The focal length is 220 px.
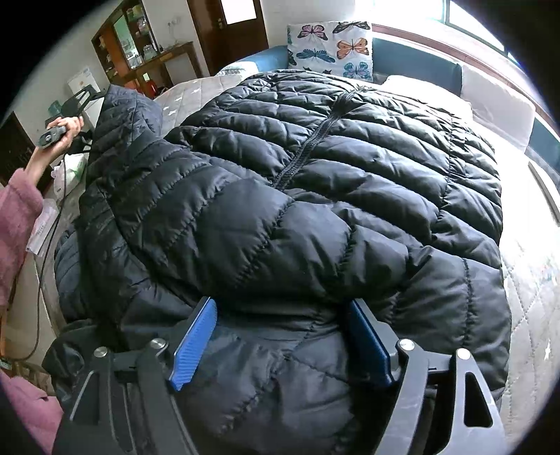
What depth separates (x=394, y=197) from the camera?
14.5 cm

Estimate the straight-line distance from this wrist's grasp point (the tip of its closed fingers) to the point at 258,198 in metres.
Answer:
0.064

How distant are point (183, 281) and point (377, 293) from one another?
11.2cm

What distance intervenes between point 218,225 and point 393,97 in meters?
0.300

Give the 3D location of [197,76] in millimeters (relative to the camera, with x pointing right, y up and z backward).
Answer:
(-956, 1892, -1784)

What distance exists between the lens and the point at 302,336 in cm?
10.8

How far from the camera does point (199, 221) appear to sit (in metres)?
0.126

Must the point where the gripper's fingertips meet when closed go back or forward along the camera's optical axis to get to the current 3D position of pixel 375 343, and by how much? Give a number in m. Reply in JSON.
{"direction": "back", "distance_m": 0.053}

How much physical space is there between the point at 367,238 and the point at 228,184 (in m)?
0.097

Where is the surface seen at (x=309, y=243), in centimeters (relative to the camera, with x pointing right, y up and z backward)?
(1.5, -0.1, -11.3)

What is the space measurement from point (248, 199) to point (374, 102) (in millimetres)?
225

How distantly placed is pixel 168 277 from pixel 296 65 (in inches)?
60.24

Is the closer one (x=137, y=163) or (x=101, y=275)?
(x=101, y=275)

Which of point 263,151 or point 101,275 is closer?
point 101,275

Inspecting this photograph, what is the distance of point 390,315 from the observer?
0.360 feet

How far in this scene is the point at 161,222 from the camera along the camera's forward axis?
0.127 meters

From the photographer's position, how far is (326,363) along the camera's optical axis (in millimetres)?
96

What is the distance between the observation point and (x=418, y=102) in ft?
0.727

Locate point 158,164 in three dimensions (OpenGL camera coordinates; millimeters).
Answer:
(-107, 67, -157)

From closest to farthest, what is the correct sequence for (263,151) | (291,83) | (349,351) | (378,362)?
(378,362) → (349,351) → (263,151) → (291,83)

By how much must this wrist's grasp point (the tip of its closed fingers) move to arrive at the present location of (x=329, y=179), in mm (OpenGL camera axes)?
(37, 86, -35)

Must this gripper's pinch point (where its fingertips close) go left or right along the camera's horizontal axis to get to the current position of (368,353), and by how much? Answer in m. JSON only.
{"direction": "right", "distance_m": 0.038}

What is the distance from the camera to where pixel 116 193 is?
0.153m

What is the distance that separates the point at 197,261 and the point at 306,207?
7.3 centimetres

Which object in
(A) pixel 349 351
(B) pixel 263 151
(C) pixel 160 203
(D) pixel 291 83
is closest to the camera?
(A) pixel 349 351

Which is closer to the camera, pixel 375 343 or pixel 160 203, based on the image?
pixel 375 343

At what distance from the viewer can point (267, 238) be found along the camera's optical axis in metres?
0.117
